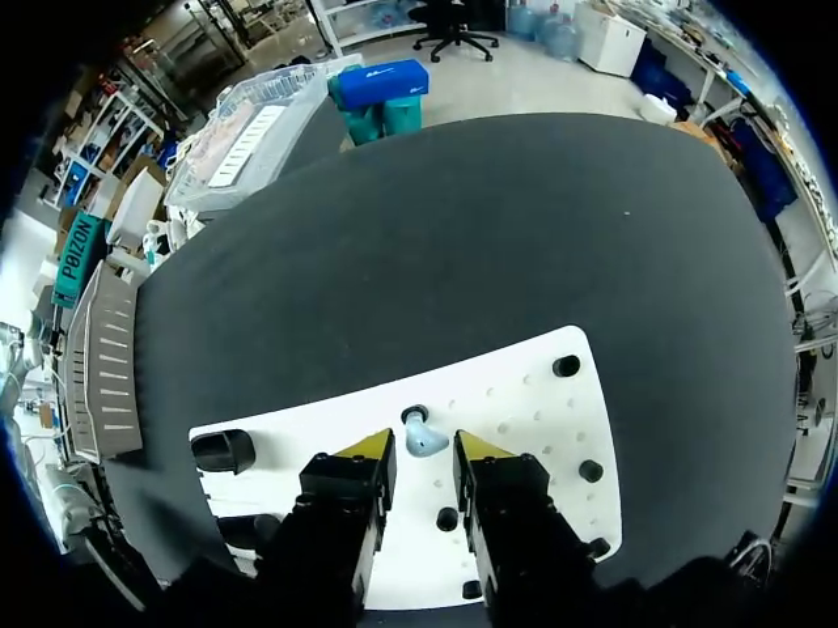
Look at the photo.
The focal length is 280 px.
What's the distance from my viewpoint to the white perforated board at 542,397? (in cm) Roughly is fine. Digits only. 13
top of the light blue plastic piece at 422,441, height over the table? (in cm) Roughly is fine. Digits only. 5
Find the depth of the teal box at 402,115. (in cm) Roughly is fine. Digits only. 81
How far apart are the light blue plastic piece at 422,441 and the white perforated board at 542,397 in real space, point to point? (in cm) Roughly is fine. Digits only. 7
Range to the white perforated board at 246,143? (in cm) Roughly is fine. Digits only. 38
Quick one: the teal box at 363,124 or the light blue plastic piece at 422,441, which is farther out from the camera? teal box
